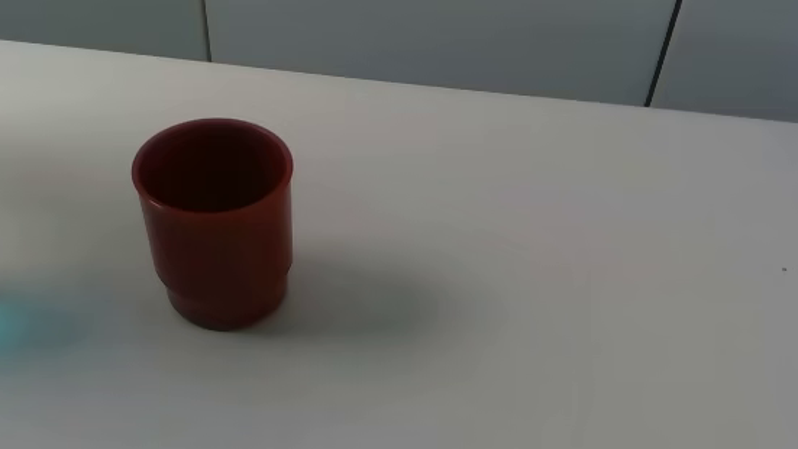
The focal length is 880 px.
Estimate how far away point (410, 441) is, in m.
0.420
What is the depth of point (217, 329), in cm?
45.6
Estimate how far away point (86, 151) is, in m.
0.545
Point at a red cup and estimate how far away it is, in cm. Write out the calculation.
Pixel: (210, 177)
Edge pixels: (212, 119), (212, 328)
Span in the image = 328 − 119 = 209 px
Physical span ≈ 10.4 cm
Depth = focal length × physical span ÷ span in the image = 880 × 10.4 ÷ 209 = 43.8 cm
